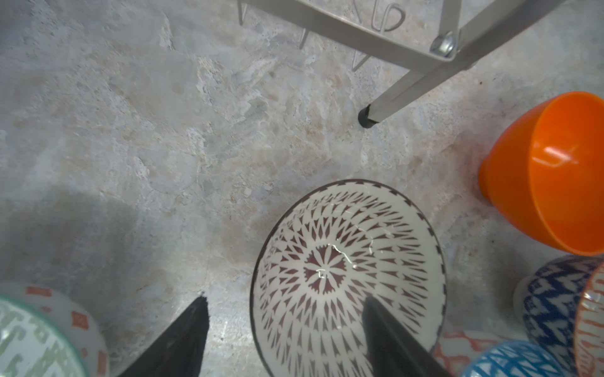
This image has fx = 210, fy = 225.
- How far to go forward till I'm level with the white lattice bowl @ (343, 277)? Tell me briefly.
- Something like 58 mm.
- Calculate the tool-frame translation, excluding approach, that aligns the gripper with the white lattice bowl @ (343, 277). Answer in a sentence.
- It's 42 mm right and 45 mm down in the gripper's frame.
